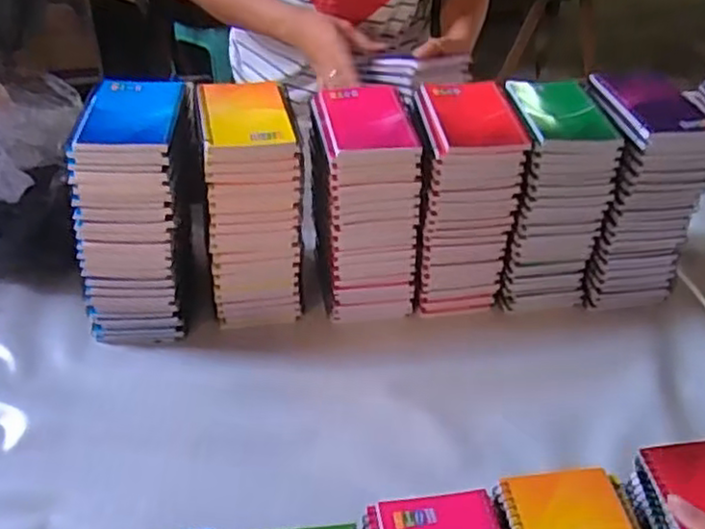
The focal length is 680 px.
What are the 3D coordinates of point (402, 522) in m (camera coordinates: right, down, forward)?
(0.035, 0.179, 0.474)

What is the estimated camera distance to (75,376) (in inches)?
26.11

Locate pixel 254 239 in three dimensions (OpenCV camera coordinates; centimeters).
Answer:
(-9.7, -2.4, 67.9)

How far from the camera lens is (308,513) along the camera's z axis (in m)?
0.580

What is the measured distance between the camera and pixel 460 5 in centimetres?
103.5

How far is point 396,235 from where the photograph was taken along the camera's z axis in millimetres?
688

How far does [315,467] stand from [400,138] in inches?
12.34

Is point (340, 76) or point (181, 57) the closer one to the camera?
point (340, 76)

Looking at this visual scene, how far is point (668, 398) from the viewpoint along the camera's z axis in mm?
654

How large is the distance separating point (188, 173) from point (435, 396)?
0.334 m

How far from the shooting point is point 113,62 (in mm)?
2053

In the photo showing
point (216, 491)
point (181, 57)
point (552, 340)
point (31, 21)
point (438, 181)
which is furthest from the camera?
point (181, 57)

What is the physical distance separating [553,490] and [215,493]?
280mm

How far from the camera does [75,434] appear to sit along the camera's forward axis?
2.008ft

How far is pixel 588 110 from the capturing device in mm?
695

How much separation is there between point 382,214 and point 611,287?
10.59 inches

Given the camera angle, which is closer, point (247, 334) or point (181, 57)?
point (247, 334)

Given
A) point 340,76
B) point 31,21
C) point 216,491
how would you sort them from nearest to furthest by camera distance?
point 216,491 < point 340,76 < point 31,21

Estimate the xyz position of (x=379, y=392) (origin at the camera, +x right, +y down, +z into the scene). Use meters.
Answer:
(0.026, 0.125, 0.668)

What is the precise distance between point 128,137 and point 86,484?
0.301m

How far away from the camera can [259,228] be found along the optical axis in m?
0.672

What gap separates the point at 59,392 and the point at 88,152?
0.756 feet

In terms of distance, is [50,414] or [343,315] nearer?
[50,414]
